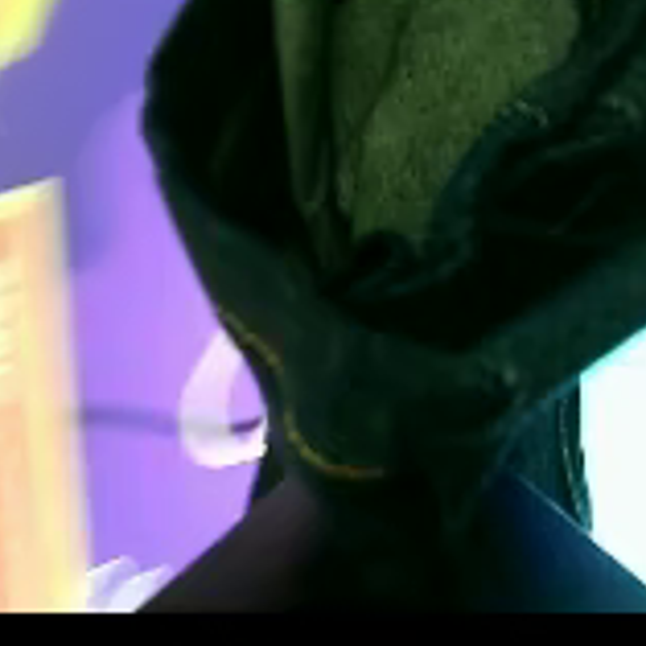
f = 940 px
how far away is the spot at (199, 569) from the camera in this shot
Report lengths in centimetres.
10.8 cm
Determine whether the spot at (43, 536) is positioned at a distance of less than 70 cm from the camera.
yes
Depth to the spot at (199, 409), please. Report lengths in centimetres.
47.2 cm
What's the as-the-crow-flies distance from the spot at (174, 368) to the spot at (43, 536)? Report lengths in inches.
5.1 in
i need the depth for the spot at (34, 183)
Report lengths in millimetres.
502 mm
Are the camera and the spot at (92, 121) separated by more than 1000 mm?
no
